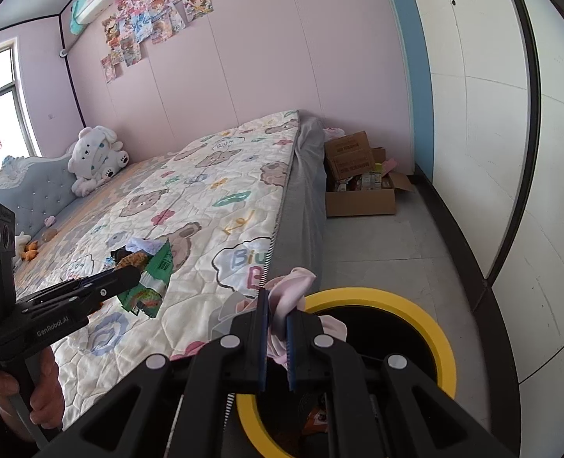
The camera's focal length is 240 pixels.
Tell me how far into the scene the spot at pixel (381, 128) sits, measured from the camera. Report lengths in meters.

1.426

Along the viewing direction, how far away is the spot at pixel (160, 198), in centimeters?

82.1

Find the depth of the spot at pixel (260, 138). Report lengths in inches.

46.4

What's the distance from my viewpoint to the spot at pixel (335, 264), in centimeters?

115.0

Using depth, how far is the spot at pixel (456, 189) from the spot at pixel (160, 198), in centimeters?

124.0

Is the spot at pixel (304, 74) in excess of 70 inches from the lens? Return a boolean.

False

